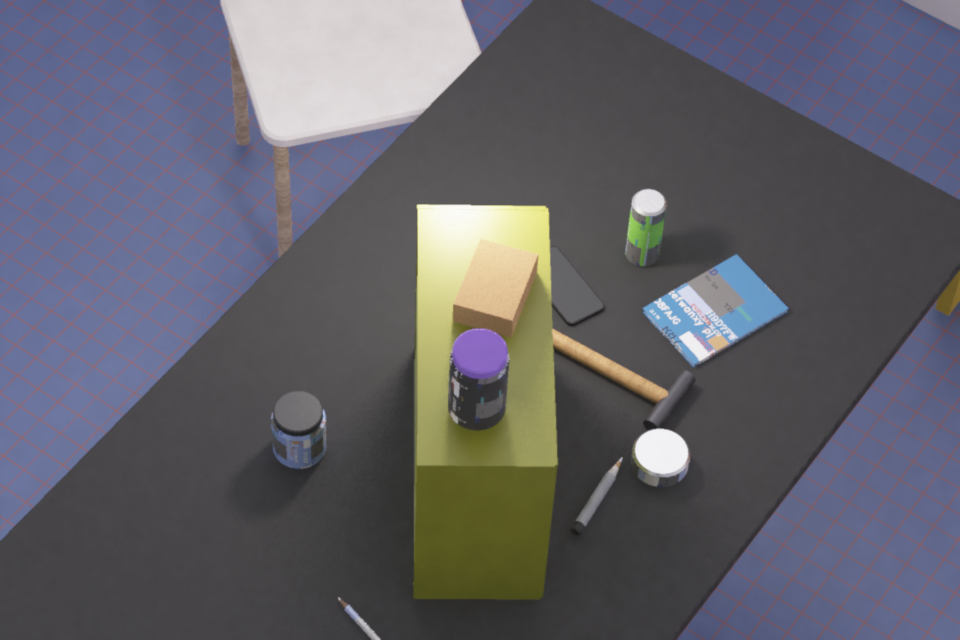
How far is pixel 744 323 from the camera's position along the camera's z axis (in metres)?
3.790

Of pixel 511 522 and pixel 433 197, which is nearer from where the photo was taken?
pixel 511 522

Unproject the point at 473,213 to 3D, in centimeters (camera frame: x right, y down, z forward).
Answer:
(-0.9, -15.0, 346.5)

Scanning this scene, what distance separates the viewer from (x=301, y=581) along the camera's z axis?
3506mm

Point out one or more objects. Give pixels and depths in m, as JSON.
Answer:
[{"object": "jar", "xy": [298, 429], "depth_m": 3.540}, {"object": "phone", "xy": [571, 291], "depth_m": 3.816}]

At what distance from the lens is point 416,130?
4009 millimetres

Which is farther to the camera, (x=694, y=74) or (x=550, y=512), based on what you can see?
(x=694, y=74)

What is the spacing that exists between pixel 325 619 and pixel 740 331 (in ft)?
2.627

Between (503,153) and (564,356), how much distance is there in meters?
0.410

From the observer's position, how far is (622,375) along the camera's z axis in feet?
12.162

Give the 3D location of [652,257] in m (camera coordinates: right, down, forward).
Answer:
(0.269, -0.097, 3.843)

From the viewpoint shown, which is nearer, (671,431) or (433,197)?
(671,431)

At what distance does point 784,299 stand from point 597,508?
49.2 centimetres

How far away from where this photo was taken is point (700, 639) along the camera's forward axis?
441.0 centimetres

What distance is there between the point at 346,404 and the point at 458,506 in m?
0.444

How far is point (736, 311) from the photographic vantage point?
380.4cm

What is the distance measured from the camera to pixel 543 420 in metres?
3.263

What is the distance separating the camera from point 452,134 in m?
4.007
